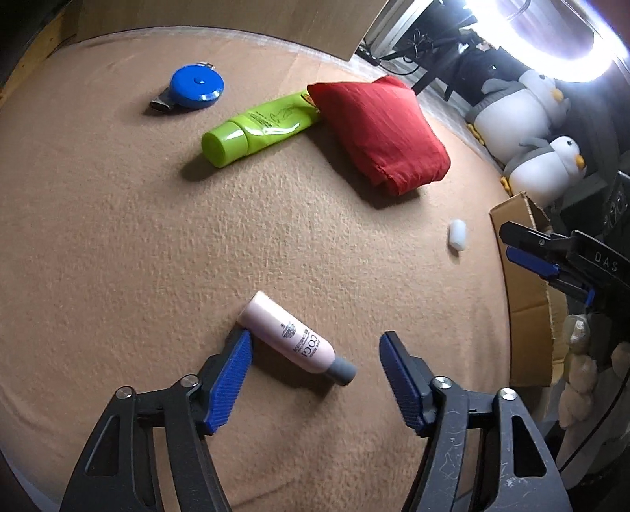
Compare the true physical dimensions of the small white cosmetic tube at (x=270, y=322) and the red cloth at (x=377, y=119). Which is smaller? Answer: The small white cosmetic tube.
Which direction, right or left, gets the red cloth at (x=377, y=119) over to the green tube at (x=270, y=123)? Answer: Left.
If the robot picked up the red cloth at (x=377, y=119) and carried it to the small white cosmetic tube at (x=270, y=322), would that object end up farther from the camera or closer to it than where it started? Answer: Closer.
